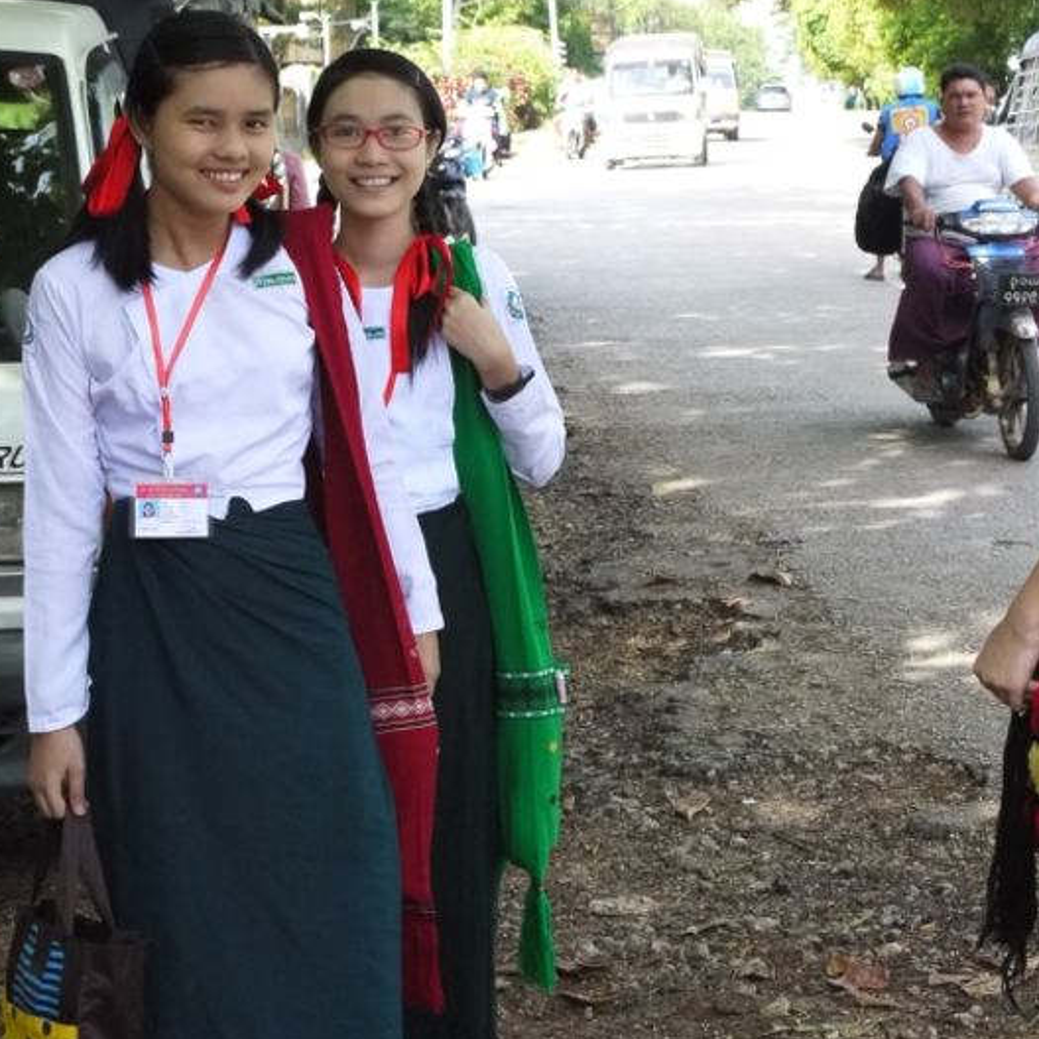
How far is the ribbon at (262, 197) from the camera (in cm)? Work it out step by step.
Opposite edges: (281, 176), (239, 223)
Physical size ≈ 7.8 cm
Size in the image = sqrt((281 - 239)^2 + (223 - 176)^2) = 63 px
Focal length ≈ 3050 px
Distance = focal length * physical size / size in the image = 3050 * 7.8 / 63 = 377.6 cm
